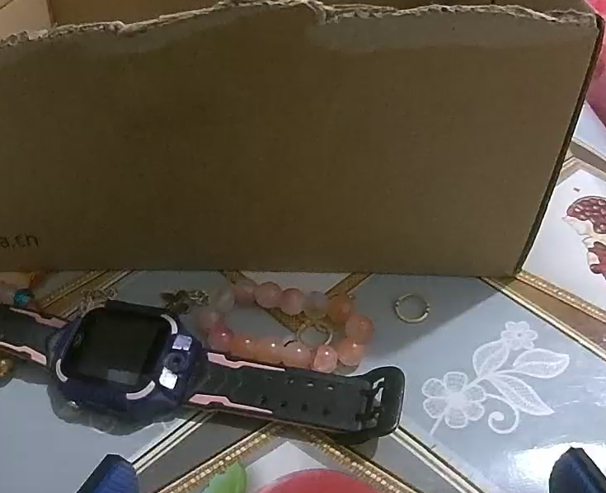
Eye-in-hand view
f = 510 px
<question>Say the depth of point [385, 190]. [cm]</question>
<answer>That's 18.2cm.</answer>
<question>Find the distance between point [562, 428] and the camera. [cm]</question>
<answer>The depth is 16.1cm.</answer>
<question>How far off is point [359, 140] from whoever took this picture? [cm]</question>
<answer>Roughly 16.6cm from the viewpoint.</answer>
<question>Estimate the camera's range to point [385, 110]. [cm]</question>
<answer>The camera is 15.7cm from point [385, 110].</answer>
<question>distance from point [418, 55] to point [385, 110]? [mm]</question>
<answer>Just about 22mm.</answer>
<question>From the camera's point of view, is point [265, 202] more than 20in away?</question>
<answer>No</answer>
